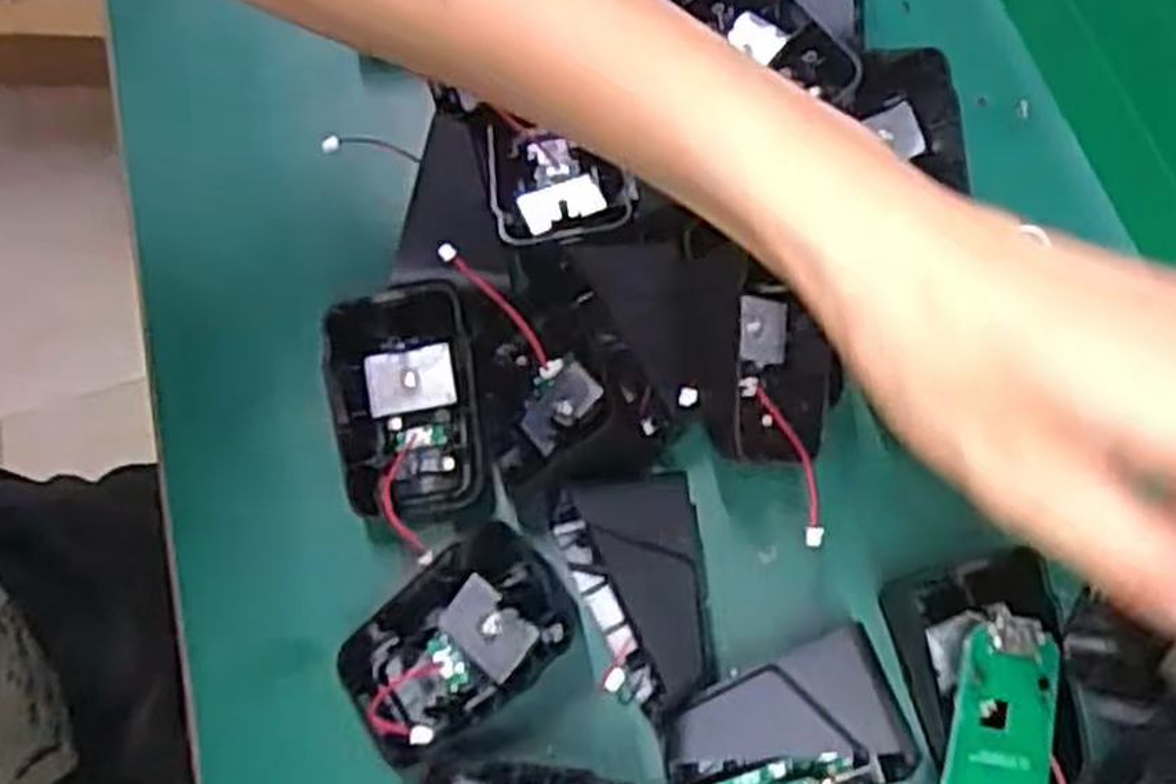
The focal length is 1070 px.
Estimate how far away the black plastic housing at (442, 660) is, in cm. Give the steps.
Edge pixels: (354, 710), (558, 574)
Real size: about 7.4 cm
Size in pixels = sqrt((558 - 354)^2 + (710 - 574)^2) = 245 px
Depth = focal length * real size / size in pixels = 1070 * 7.4 / 245 = 32.3 cm
